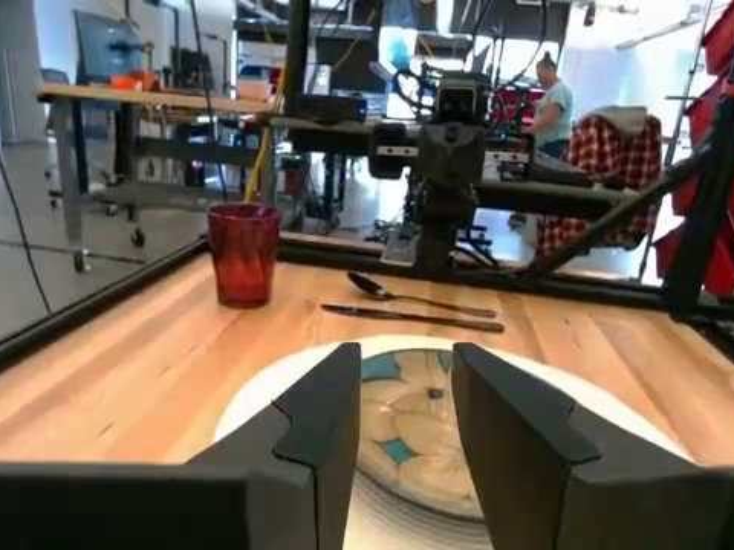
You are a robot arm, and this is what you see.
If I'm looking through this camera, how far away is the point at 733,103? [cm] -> 63 centimeters.
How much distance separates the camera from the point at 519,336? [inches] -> 23 inches.
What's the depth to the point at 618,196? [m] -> 1.00 meters.
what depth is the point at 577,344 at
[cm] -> 57 centimeters.
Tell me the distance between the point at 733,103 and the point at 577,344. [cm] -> 39 centimeters.
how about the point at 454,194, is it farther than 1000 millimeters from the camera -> Nope.
